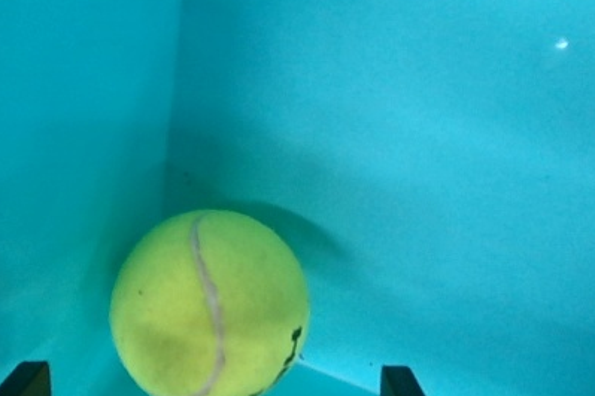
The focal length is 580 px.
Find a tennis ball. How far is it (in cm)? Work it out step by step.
Pixel: (208, 310)
Edges: (119, 355), (299, 265)
Size in the image = sqrt((299 - 119)^2 + (355 - 265)^2) = 201 px
True size: about 6.2 cm
Distance from the camera = focal length * true size / size in the image = 580 * 6.2 / 201 = 17.9 cm
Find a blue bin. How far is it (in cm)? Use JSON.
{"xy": [48, 34], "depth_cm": 13.0}
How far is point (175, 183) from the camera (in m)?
0.21
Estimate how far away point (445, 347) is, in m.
0.20
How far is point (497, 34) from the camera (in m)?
0.15
